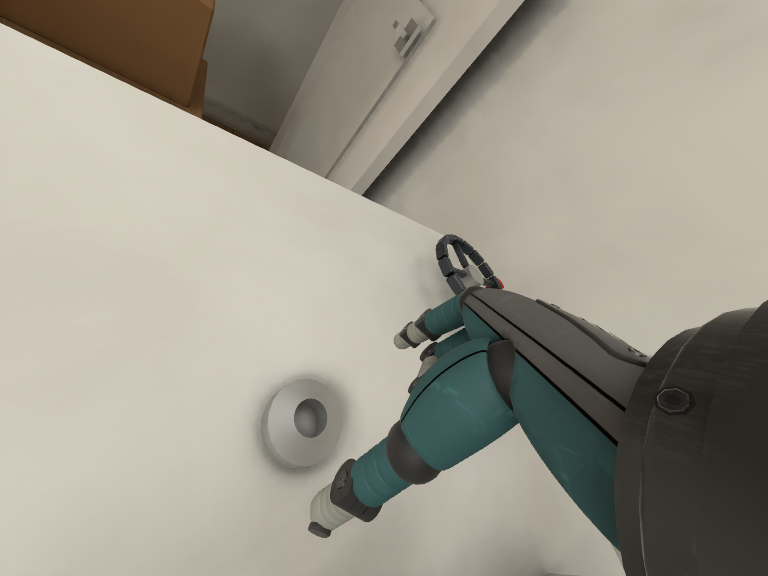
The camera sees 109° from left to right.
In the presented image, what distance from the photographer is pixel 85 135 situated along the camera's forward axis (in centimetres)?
20.7

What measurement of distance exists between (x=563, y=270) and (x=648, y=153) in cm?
25.7

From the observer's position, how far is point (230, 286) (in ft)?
0.718

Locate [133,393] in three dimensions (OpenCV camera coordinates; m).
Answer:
(-0.136, 0.057, 0.151)

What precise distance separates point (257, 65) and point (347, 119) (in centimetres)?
103.6

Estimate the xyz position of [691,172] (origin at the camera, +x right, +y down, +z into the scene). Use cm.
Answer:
(53.5, -20.1, 48.1)

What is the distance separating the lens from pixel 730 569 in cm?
2.5

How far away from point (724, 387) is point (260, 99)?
224.5cm

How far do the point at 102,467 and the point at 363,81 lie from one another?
3.954 ft

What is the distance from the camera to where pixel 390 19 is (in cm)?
93.1

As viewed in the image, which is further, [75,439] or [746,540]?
[75,439]

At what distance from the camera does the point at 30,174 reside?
0.172 meters

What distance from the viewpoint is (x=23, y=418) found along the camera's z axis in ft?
0.405

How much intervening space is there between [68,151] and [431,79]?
2.671ft

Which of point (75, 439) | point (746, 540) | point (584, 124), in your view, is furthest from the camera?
point (584, 124)

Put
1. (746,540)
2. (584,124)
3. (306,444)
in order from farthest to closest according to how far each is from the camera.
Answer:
(584,124), (306,444), (746,540)

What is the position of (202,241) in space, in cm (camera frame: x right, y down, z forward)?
(-14.7, -3.8, 22.3)

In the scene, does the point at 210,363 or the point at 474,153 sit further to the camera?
the point at 474,153

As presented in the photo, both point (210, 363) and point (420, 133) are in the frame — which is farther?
point (420, 133)

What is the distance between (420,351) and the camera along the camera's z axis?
0.332m

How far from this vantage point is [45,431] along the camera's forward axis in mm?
125

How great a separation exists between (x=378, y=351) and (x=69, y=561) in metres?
0.217

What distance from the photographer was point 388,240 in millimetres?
422
